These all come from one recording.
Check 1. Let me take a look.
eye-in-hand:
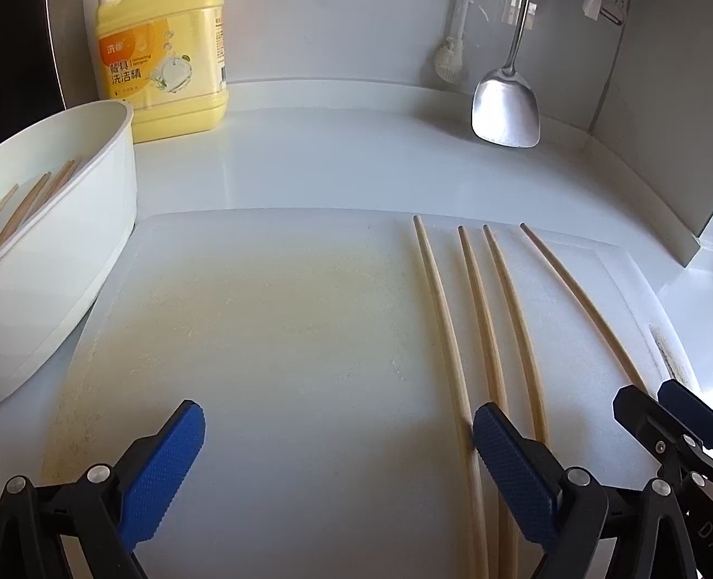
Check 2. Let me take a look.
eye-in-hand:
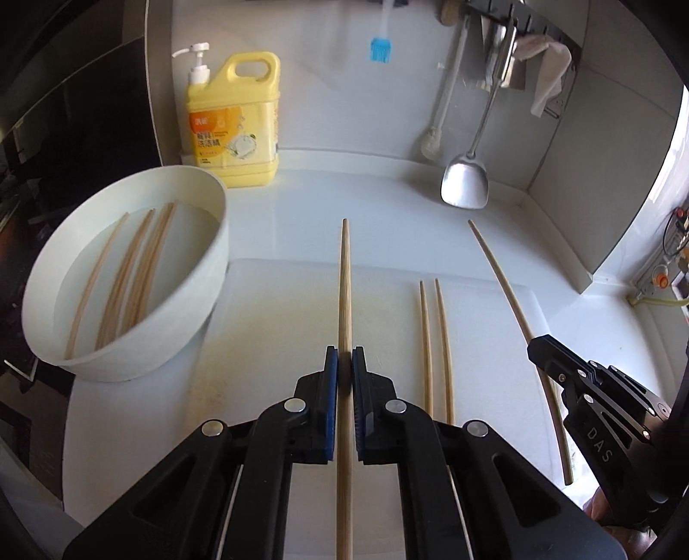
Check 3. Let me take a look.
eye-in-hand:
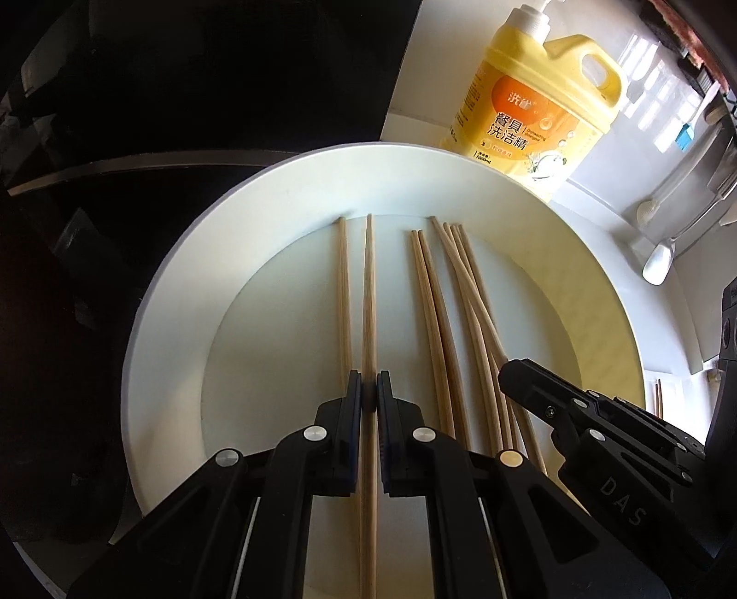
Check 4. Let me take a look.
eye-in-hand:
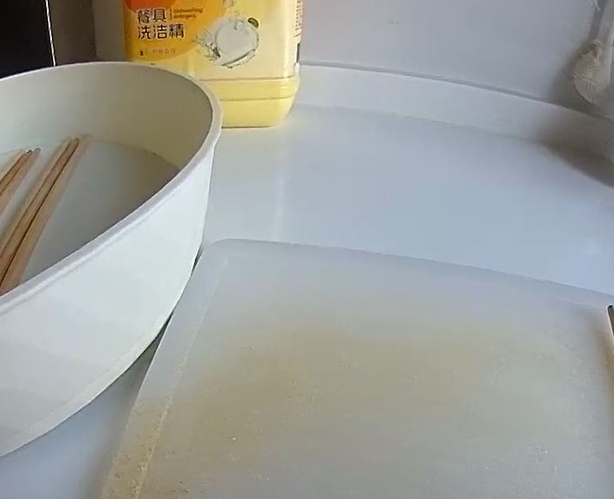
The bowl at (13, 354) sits 0.133 metres from the camera.
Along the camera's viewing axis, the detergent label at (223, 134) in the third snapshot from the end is 0.301 metres out.
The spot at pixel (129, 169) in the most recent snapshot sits 0.301 metres from the camera.
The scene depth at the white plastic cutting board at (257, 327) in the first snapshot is 0.143 metres.
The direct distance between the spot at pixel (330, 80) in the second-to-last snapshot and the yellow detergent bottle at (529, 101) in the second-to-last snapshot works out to 0.159 metres.
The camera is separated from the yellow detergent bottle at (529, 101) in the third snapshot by 0.151 metres.
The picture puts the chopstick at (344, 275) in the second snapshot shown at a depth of 0.165 metres.
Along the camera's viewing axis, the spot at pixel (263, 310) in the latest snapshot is 0.221 metres out.
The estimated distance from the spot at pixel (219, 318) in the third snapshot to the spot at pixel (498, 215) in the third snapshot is 0.198 metres.
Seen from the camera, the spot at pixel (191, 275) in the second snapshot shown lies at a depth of 0.169 metres.
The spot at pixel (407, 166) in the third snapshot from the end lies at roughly 0.443 metres from the camera.
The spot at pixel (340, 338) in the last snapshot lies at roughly 0.208 metres from the camera.
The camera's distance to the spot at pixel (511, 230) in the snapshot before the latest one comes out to 0.190 metres.
